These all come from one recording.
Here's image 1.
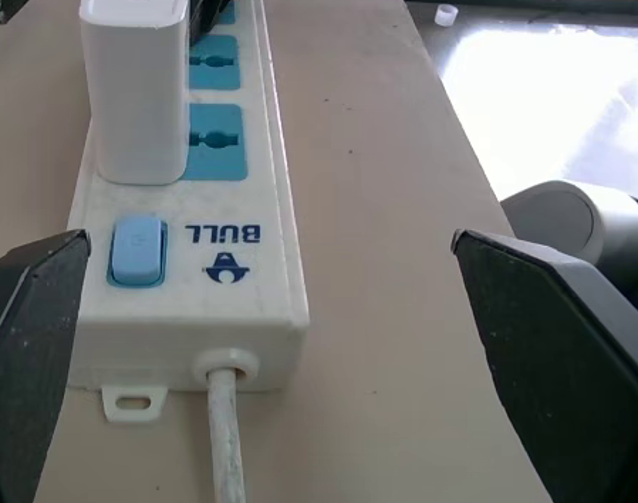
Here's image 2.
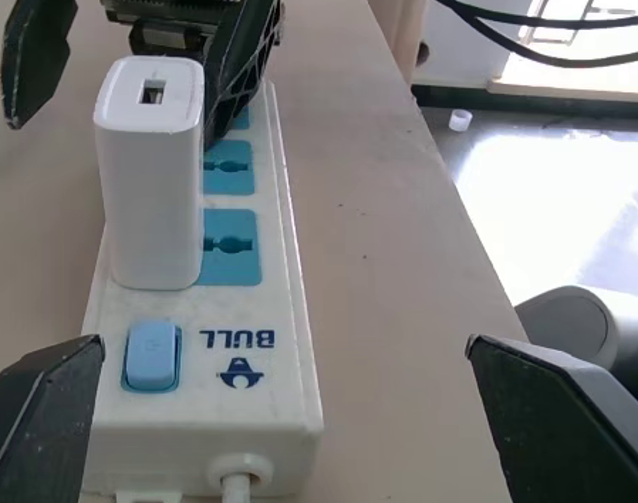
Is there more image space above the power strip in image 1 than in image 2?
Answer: no
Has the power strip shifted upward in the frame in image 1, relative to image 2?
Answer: yes
